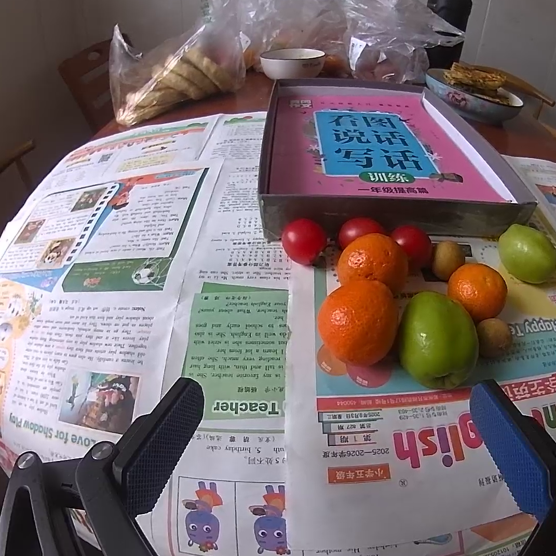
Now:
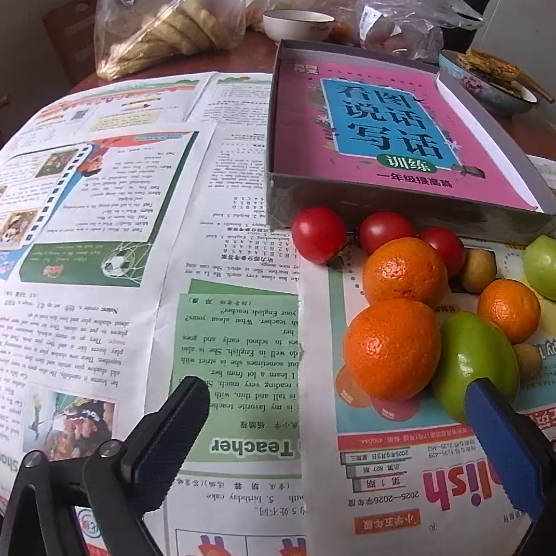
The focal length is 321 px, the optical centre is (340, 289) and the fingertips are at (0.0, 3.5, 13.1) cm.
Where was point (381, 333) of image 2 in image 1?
[342, 306]
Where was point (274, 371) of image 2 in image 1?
[267, 348]
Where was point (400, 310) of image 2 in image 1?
[358, 287]
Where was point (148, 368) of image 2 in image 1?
[168, 349]
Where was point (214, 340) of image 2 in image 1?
[220, 326]
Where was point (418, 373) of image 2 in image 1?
[373, 336]
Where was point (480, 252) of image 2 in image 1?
[448, 243]
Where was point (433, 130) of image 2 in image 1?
[415, 145]
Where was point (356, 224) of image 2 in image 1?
[337, 230]
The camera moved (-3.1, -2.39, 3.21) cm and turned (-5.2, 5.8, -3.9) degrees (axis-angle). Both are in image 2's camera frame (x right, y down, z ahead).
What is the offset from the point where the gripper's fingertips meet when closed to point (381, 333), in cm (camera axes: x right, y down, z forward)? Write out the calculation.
Match in image 1: (342, 306)
Lens distortion: small
Corrected for the turn = (342, 306) rotated by (5.2, -5.8, 3.9) degrees = (309, 276)
Parallax in x = 309 − 381 = -72 px
Pixels from centre = 309 − 340 = -31 px
Depth = (focal length × move right − pixels from centre × move ahead) ÷ parallax = (321 × (-3.1) − (-31) × 3.21) ÷ (-72) = (-995.1 − (-99.51)) ÷ (-72) = -895.59 ÷ (-72) = 12.4 cm
Right of the camera = (x − centre x) × depth ÷ focal length = (381 − 340) × 12.4 ÷ 321 = 1.6 cm
Down from the camera = (y − centre y) × depth ÷ focal length = (333 − 289) × 12.4 ÷ 321 = 1.7 cm
Offset = (right, down, depth) − fingertips = (1.6, 1.7, 12.4) − (0.0, 3.5, 13.1) = (1.6, -1.8, -0.7) cm
Is that point where the fingertips would close? no
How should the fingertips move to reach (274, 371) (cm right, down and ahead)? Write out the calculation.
Match in image 1: (267, 348)
Lens distortion: small
Corrected for the turn = (267, 348) rotated by (5.2, -5.8, 3.9) degrees = (230, 313)
Parallax in y = 313 − 371 = -58 px
Pixels from centre = 313 − 289 = 24 px
Depth = (focal length × move down − pixels from centre × move ahead) ÷ parallax = (321 × (-2.39) − 24 × 3.21) ÷ (-58) = (-767.19 − 77.04) ÷ (-58) = -844.23 ÷ (-58) = 14.6 cm
Right of the camera ≈ -3.1 cm
Down from the camera ≈ 3.9 cm
Offset = (right, down, depth) − fingertips = (-3.1, 3.9, 14.6) − (0.0, 3.5, 13.1) = (-3.1, 0.4, 1.5) cm
Is that point where the fingertips would close? maybe
